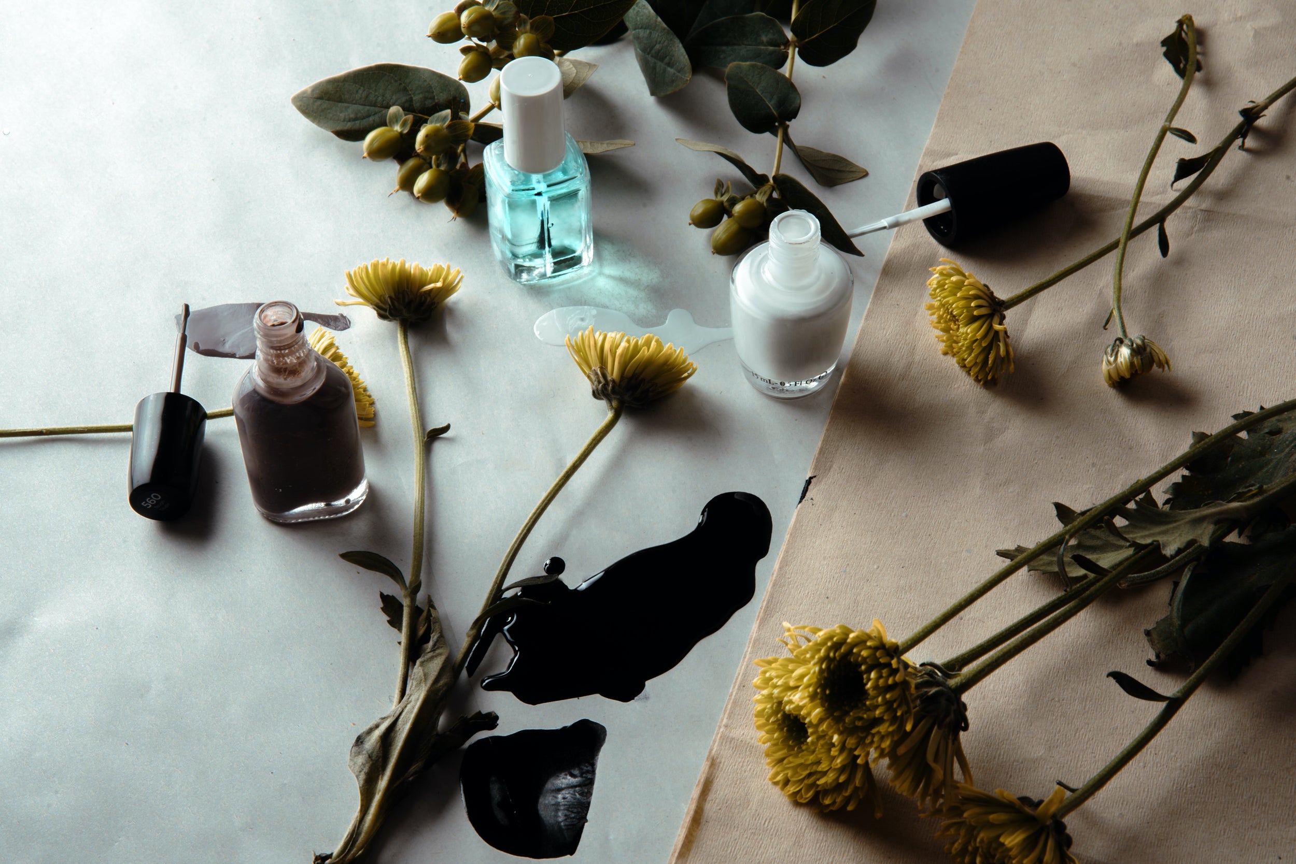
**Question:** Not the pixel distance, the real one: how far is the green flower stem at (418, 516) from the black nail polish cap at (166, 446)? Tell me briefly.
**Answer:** 69 mm

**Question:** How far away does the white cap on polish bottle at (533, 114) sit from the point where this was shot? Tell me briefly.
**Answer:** 396 mm, roughly.

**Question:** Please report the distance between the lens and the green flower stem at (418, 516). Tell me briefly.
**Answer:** Depth: 394 mm.

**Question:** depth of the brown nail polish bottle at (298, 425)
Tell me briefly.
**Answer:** Estimated at 370 mm.

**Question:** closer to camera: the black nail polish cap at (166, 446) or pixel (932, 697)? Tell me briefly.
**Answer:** Pixel (932, 697) is closest.

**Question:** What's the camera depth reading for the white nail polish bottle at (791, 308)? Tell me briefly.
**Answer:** Approximately 399 mm.

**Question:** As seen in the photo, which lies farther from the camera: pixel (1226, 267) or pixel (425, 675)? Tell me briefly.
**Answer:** The more distant is pixel (1226, 267).

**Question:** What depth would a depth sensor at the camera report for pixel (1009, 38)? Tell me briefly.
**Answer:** 509 mm from the camera.

